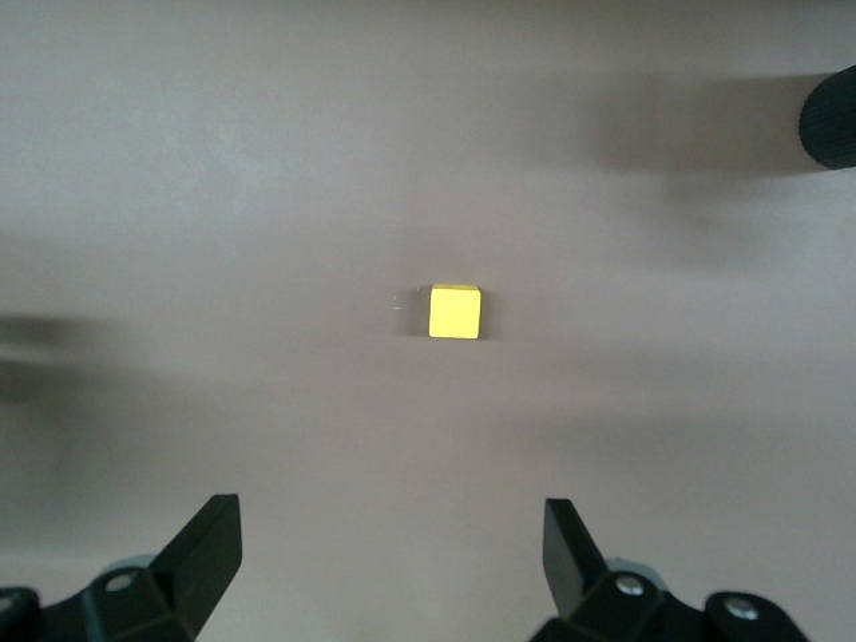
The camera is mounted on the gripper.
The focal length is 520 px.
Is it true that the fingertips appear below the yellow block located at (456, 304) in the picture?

yes

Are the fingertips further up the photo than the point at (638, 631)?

yes

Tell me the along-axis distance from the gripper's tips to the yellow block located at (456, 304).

about 362 millimeters

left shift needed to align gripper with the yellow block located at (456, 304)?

no

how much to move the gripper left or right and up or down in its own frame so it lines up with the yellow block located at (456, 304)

40 millimeters to the right, 37 millimeters up

